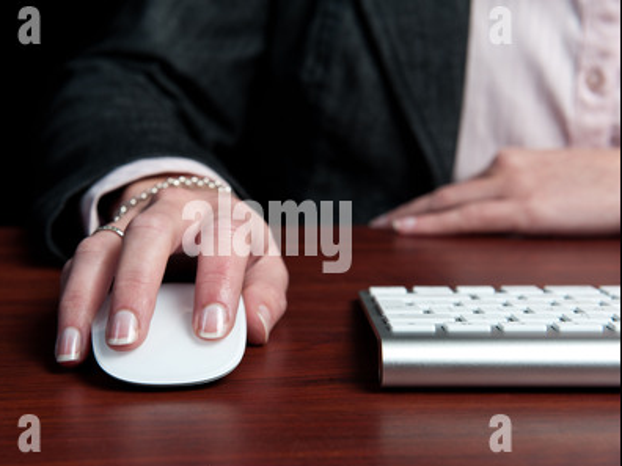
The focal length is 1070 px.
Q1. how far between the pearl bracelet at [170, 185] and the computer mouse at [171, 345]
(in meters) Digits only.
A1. 0.158

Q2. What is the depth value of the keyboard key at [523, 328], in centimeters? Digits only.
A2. 38.0

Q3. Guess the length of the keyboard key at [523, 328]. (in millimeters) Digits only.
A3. 18

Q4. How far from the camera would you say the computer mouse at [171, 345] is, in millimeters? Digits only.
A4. 383

